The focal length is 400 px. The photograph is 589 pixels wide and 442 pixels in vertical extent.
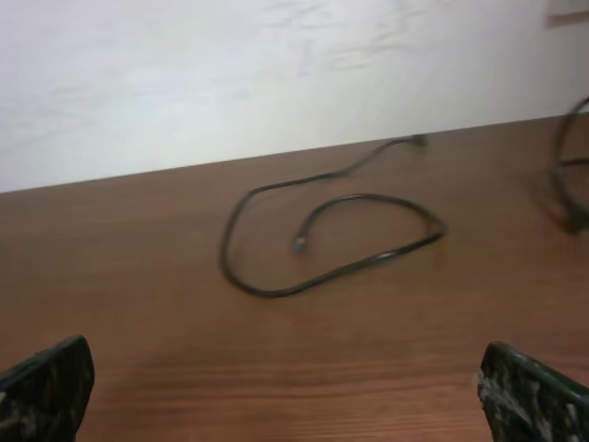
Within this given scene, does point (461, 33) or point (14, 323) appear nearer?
point (14, 323)

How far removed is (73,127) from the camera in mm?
605

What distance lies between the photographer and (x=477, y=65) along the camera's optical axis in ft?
1.806

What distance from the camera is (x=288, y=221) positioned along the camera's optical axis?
461mm

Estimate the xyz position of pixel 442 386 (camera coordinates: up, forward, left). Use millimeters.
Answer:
(-110, 265, -98)

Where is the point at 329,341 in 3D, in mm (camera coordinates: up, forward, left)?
(-93, 309, -27)

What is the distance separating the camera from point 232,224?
0.474 m

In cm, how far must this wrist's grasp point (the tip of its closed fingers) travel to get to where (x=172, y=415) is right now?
22.4

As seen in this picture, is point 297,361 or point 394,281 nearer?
point 297,361

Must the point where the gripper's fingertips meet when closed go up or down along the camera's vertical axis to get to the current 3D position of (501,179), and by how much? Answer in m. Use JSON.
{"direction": "up", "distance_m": 0.082}

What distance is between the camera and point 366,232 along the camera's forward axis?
1.378 ft

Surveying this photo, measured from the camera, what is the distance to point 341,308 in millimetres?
336

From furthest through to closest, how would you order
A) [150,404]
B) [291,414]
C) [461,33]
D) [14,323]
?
1. [461,33]
2. [14,323]
3. [150,404]
4. [291,414]

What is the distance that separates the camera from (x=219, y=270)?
0.405 m

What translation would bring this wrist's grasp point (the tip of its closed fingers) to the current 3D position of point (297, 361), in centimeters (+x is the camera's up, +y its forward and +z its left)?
(-7.1, 20.4, -0.4)

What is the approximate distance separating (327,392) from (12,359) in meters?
0.278

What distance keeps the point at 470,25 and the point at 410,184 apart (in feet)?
0.766

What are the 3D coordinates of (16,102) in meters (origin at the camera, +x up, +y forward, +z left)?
(0.178, 0.585, 0.417)

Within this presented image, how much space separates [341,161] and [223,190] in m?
0.172

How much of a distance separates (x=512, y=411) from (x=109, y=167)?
0.670m

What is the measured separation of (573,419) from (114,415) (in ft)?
0.979

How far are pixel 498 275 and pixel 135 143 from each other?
1.754 ft

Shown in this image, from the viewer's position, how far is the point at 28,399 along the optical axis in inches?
2.81

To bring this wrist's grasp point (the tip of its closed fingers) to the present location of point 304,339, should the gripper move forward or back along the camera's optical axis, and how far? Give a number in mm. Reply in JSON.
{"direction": "forward", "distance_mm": 220}

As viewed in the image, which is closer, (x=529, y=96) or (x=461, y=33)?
(x=461, y=33)

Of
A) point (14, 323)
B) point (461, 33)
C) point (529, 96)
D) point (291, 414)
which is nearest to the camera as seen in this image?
point (291, 414)

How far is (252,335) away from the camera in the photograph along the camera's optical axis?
1.070 ft
